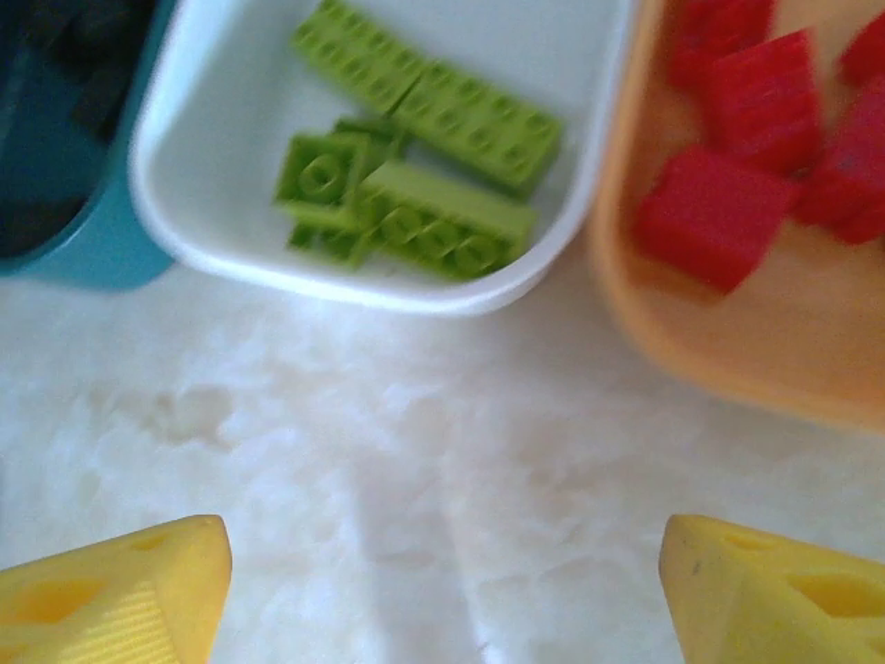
the white container at (228, 97) from fingertips, gripper axes	left 3.5 inches, up 2.5 inches, forward 7.1 inches
the lime green studded plastic brick at (357, 54) lateral offset from jaws	left 1.4 inches
the lime green studded plastic brick at (357, 54) offset above or below gripper aim (wrist camera)	up 3.2 inches
depth at the lime green studded plastic brick at (357, 54)	9.2 inches
